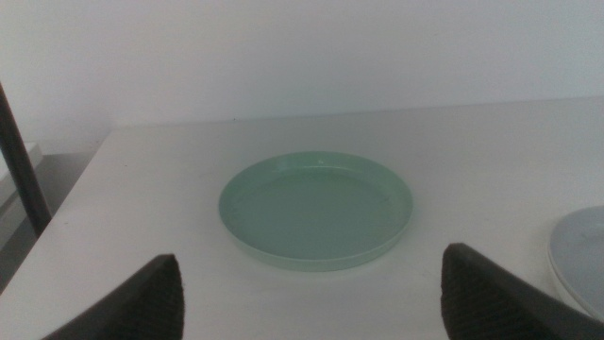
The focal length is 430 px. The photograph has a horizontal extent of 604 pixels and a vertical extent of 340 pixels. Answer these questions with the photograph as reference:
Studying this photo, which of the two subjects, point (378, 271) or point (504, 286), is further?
point (378, 271)

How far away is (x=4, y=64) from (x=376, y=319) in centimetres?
57.3

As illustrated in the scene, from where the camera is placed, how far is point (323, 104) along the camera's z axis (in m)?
0.628

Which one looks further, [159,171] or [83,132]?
[83,132]

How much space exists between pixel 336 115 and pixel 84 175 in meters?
0.345

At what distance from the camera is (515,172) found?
0.477m

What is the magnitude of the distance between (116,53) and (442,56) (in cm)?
44.4

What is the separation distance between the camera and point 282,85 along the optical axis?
0.609 meters

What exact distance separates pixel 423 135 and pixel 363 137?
79mm

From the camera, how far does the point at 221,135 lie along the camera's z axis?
59.2cm

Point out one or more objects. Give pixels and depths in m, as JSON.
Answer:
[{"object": "grey bowl", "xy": [580, 260], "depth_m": 0.346}, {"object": "mint green bowl", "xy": [316, 210], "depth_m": 0.420}]

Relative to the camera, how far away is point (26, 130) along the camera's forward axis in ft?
2.002

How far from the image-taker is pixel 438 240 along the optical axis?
378 millimetres

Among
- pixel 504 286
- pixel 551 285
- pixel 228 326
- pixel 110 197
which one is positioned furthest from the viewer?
pixel 110 197

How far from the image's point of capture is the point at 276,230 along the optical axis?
0.393 metres

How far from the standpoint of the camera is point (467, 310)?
10.3 cm

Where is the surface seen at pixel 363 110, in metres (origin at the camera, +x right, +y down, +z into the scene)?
(0.085, -0.092, 0.638)

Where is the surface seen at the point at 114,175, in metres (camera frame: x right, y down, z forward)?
(-0.226, 0.004, 0.504)
